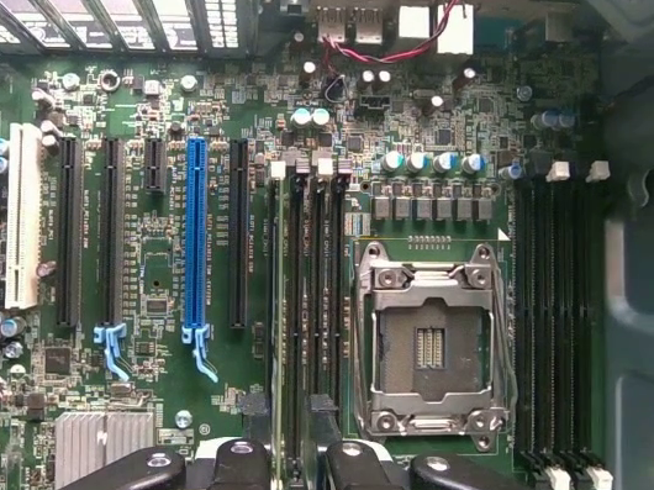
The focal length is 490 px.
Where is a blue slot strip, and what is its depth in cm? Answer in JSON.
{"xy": [196, 232], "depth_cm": 23.7}
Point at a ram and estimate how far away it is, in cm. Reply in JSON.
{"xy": [277, 317], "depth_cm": 23.8}
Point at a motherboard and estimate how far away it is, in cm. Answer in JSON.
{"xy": [241, 107], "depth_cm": 24.5}
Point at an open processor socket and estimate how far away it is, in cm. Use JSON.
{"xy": [434, 343], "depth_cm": 24.1}
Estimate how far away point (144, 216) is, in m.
0.241
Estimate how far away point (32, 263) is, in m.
0.232
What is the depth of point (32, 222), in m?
0.233
